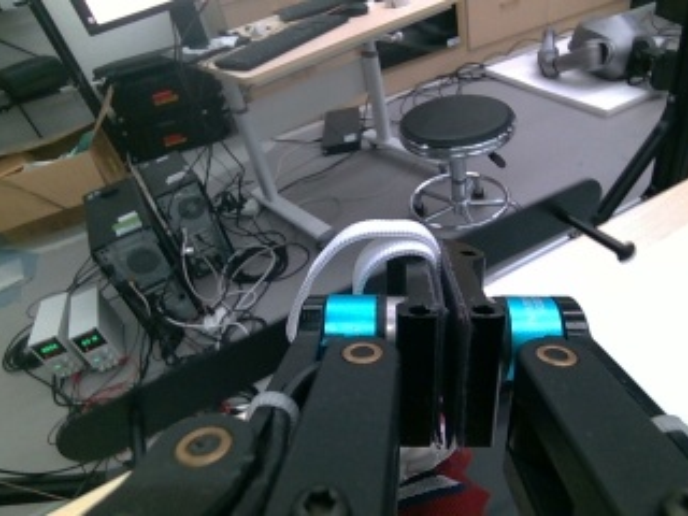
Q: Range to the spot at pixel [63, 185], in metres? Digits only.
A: 2.083
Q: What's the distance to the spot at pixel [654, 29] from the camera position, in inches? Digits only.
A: 86.6
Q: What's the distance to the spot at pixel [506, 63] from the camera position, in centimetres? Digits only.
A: 272.6
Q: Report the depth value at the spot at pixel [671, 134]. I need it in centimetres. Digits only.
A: 128.1
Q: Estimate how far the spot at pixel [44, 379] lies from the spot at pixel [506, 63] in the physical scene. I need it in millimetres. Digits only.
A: 2737
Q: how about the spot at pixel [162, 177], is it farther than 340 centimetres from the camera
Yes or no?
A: No
